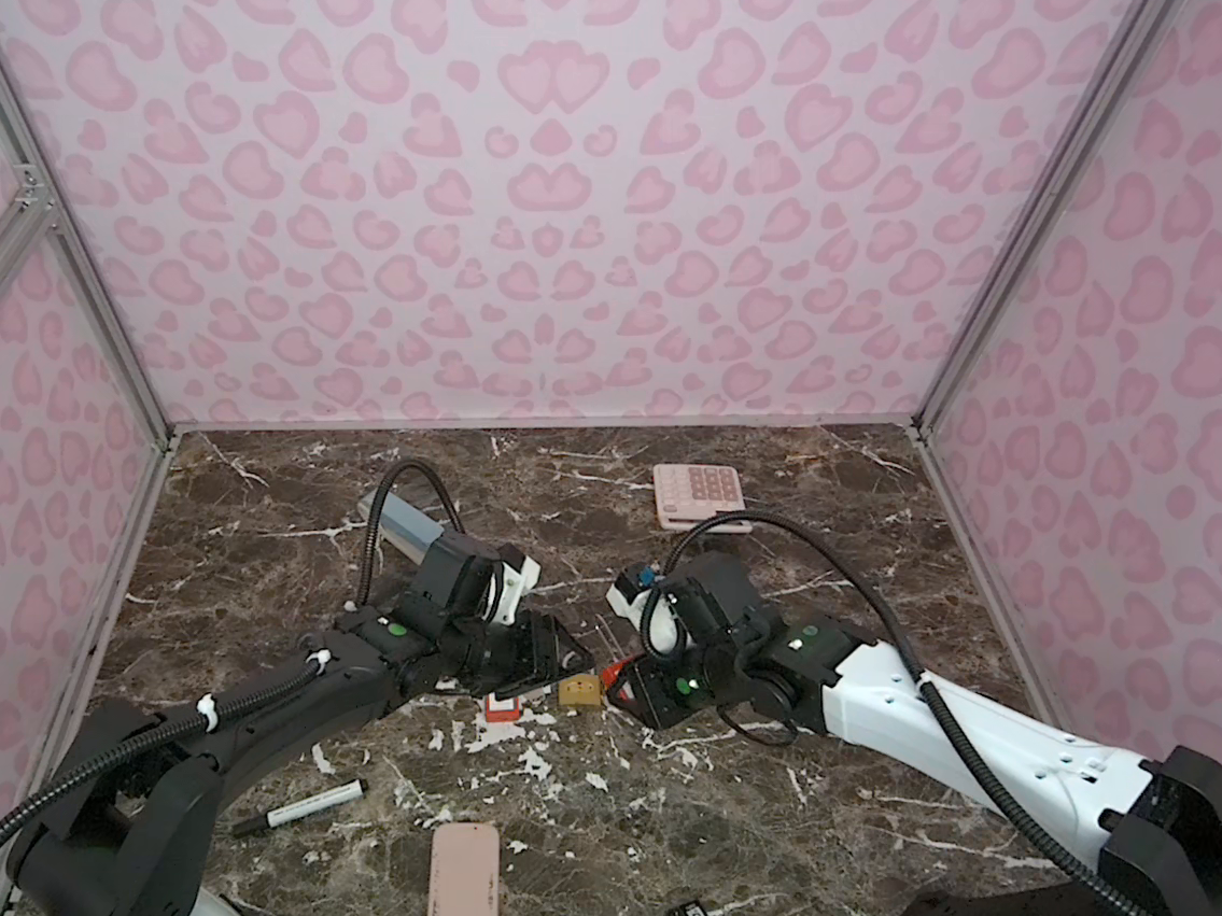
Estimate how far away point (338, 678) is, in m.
0.575
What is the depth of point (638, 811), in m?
0.864
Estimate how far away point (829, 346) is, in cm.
116.5
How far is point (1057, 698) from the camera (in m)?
0.991
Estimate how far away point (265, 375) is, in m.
1.194
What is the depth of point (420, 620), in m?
0.683
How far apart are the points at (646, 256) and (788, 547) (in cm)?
43.3
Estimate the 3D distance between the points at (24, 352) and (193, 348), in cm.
24.7
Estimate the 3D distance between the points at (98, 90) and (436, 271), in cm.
42.8
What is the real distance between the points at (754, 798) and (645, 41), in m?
0.823
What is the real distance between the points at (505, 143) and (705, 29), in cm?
24.4
